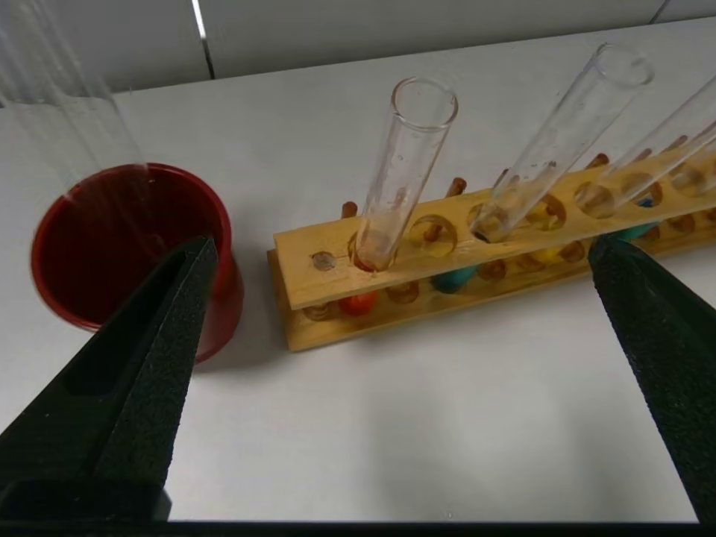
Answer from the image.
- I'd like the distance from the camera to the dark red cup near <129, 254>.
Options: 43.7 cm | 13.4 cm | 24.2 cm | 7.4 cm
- 24.2 cm
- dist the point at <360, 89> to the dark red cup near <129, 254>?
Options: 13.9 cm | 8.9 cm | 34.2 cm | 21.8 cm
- 21.8 cm
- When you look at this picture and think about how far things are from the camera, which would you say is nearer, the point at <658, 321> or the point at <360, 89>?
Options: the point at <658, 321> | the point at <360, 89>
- the point at <658, 321>
